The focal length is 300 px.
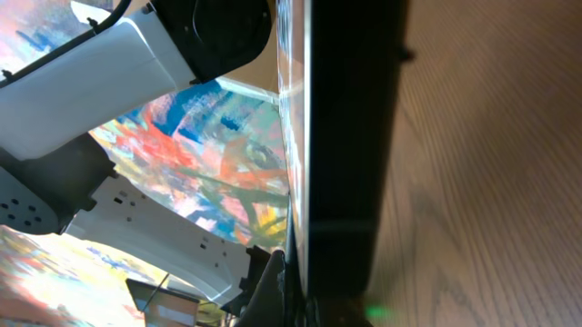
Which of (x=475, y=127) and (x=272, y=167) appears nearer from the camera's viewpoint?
(x=475, y=127)

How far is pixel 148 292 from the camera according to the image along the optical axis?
142.0 cm

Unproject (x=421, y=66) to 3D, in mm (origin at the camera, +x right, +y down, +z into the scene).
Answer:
(183, -131, 403)

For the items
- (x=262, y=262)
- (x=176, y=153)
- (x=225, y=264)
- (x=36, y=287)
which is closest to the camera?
(x=225, y=264)

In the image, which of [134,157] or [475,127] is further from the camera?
[134,157]

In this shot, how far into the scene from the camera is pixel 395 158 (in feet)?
1.321

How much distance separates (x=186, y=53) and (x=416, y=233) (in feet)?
0.916

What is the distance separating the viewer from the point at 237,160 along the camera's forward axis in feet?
3.336

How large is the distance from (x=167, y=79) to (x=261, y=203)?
0.983 m

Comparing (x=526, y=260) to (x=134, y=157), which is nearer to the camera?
(x=526, y=260)

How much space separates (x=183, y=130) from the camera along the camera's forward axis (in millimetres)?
947

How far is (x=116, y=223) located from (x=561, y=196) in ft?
1.176

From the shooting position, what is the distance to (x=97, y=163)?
295 millimetres

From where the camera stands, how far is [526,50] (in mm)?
242

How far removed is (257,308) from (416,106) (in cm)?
38.4

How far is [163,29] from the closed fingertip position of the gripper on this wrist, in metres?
0.174

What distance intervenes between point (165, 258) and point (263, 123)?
62.9 centimetres

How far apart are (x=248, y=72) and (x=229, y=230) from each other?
2.574ft

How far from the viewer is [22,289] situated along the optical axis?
203.1 cm

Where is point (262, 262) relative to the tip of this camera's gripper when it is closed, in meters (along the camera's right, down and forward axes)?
(-0.033, 0.094, 0.280)

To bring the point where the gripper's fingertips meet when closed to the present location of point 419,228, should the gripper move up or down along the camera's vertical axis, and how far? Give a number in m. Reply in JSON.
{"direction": "down", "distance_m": 0.036}

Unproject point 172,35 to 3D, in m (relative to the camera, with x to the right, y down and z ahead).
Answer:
(-0.076, -0.082, 0.192)

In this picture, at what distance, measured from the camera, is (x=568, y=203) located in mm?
180

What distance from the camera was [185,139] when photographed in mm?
971

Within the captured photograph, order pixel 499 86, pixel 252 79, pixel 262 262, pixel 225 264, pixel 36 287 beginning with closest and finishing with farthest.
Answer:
1. pixel 499 86
2. pixel 225 264
3. pixel 262 262
4. pixel 252 79
5. pixel 36 287

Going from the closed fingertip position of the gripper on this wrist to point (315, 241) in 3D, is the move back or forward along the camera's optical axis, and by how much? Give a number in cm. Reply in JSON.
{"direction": "back", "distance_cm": 3.4}

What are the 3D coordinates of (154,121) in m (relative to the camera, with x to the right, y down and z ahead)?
(-0.424, -0.128, 0.932)
